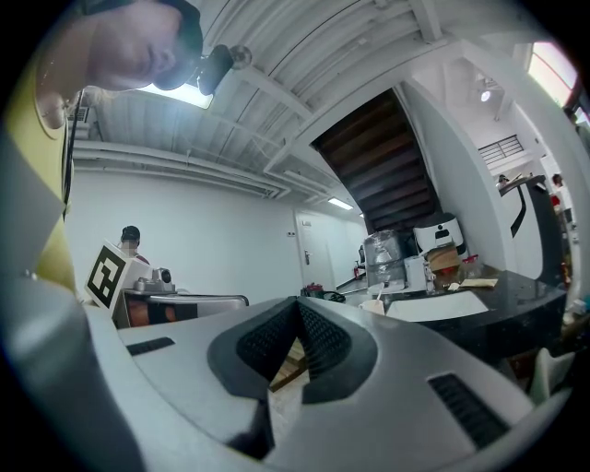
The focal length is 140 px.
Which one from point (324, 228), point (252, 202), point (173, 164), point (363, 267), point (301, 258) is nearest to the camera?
point (173, 164)

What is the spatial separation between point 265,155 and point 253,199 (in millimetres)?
938

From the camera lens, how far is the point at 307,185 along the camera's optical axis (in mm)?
2757

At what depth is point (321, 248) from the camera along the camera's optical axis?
357.0 cm

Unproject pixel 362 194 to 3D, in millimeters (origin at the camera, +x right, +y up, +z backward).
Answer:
(1153, 670, -2283)

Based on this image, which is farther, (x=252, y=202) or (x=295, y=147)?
(x=252, y=202)

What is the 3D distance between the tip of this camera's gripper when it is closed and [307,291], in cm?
262.0

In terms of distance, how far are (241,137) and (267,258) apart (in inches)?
78.65

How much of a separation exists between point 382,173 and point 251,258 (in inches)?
98.18

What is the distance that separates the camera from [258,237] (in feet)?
8.090

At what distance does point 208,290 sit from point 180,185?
64.99 inches

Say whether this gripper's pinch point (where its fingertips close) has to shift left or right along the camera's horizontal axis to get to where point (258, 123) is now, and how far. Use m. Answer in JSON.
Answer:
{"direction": "left", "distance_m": 0.497}

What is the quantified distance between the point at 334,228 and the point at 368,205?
189.4 cm

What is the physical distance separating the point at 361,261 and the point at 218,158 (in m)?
5.272

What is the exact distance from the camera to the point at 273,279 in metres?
2.438

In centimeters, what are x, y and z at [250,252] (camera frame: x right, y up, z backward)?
(-79.7, -32.6, -228.7)

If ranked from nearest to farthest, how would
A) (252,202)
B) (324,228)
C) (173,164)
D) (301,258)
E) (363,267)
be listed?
(173,164) < (252,202) < (301,258) < (324,228) < (363,267)

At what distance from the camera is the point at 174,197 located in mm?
1649

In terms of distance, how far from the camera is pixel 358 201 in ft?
7.774

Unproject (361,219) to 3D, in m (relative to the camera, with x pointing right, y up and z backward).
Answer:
(2.722, 0.553, -5.565)

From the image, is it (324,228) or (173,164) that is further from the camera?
(324,228)

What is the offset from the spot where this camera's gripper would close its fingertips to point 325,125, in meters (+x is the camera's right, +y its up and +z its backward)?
(0.354, 1.356, -1.328)

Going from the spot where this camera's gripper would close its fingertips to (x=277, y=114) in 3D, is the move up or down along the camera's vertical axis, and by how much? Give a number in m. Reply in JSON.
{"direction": "up", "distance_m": 1.529}

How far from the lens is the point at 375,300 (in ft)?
1.575

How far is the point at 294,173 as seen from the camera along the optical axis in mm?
2285

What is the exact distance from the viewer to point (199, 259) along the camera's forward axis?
172.3 centimetres

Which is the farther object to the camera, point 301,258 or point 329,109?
point 301,258
